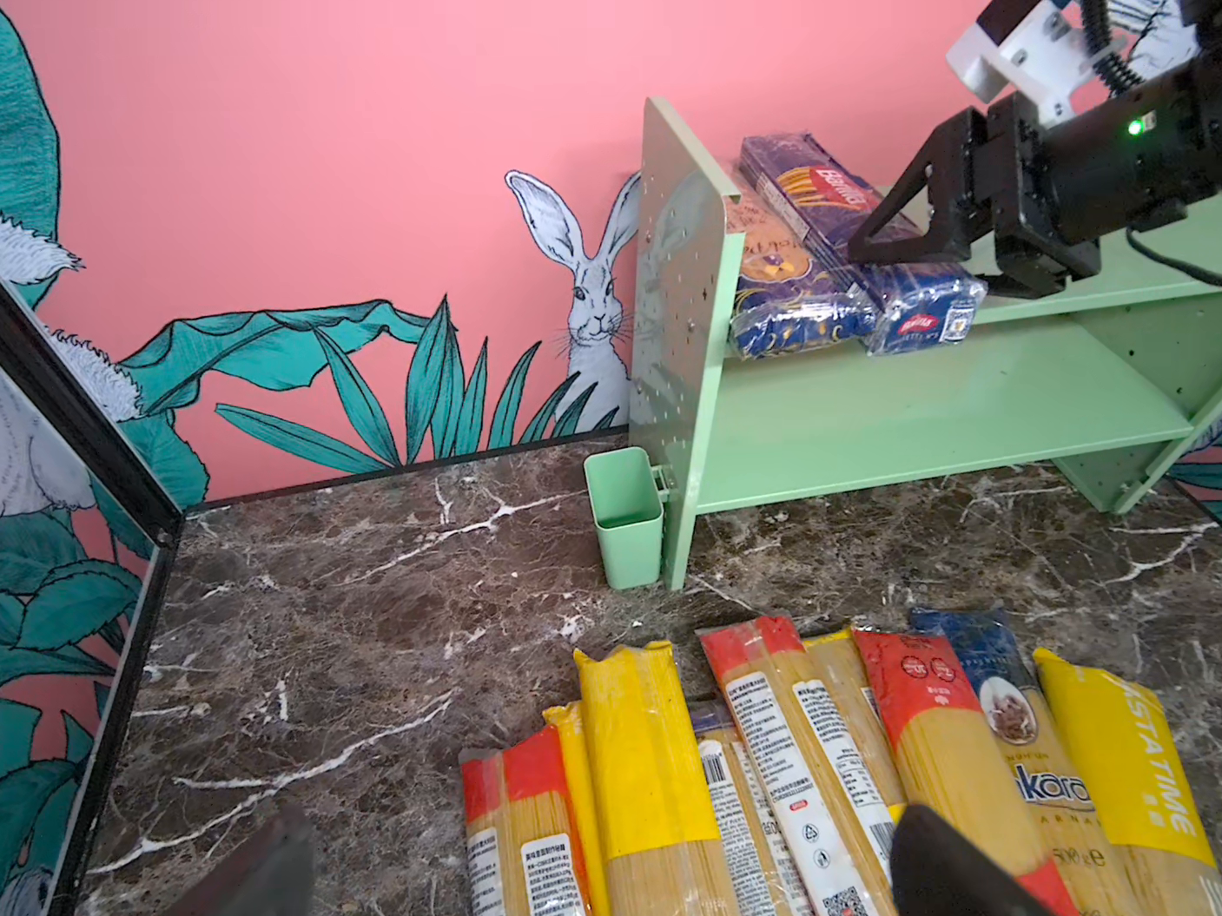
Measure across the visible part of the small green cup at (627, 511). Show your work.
Real size ≈ 12.6 cm
Opposite edges: (615, 451), (643, 585)
Apparent size = √((643 - 615)² + (585 - 451)²) = 137 px
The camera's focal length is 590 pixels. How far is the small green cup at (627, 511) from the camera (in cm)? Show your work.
Distance = focal length · real size / apparent size = 590 · 12.6 / 137 = 54.3 cm
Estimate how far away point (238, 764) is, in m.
0.490
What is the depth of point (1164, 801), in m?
0.430
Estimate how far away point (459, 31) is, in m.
0.473
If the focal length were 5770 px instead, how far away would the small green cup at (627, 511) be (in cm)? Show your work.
Distance = focal length · real size / apparent size = 5770 · 12.6 / 137 = 530.7 cm
